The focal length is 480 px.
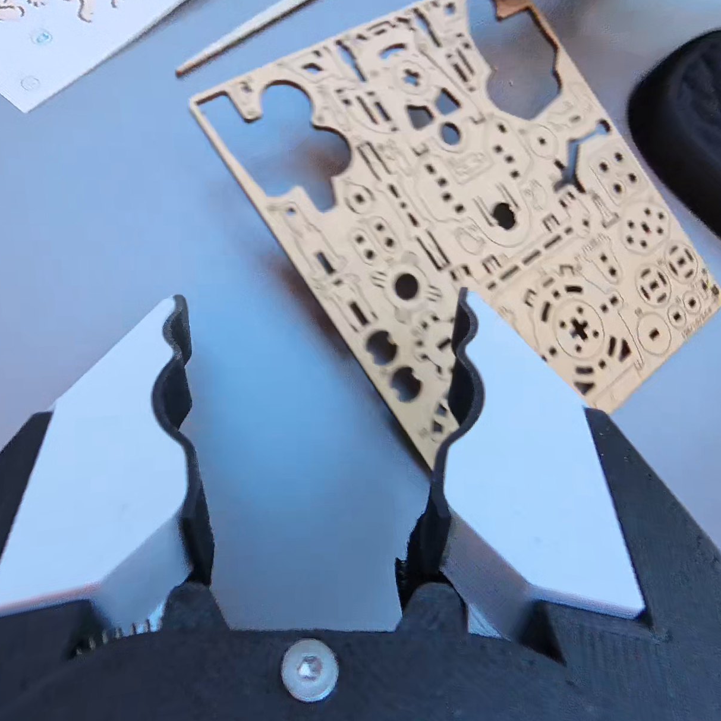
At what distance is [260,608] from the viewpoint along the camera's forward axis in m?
0.15

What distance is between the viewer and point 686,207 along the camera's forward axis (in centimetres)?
24.4

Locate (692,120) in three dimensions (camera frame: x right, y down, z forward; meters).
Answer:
(0.155, -0.114, 0.233)

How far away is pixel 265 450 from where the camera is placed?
0.16 m

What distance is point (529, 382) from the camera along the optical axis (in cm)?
9.9

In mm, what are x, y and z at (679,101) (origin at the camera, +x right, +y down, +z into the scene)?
(151, -125, 236)

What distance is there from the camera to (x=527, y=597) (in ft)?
0.21

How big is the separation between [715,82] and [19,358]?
0.33 m

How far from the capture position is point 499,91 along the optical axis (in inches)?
9.23

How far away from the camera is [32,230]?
0.523 feet

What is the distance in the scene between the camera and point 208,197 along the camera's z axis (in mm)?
180

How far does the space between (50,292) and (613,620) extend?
17.5 cm

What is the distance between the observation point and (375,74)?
180mm

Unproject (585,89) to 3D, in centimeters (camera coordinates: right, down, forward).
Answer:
(10.0, -12.3, 21.8)
